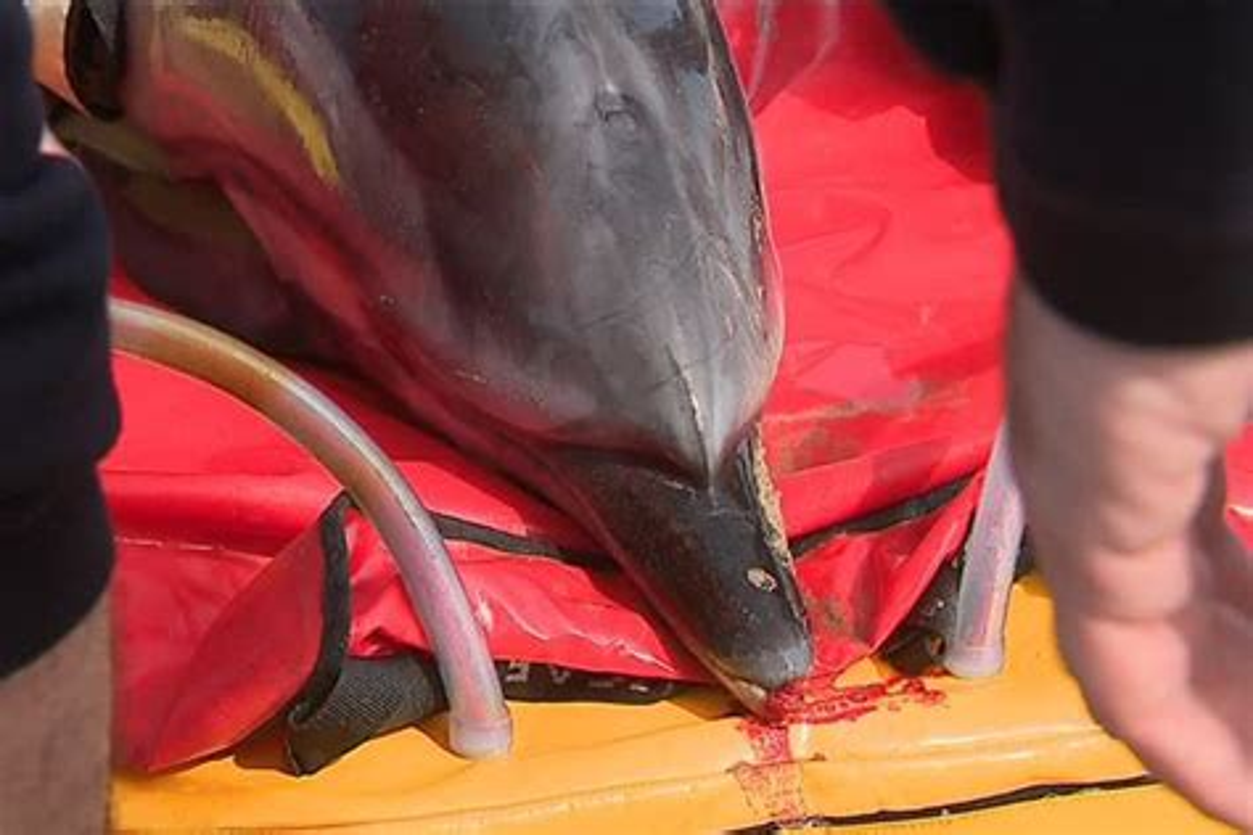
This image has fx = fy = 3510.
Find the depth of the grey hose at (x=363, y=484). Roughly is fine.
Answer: 5 feet.
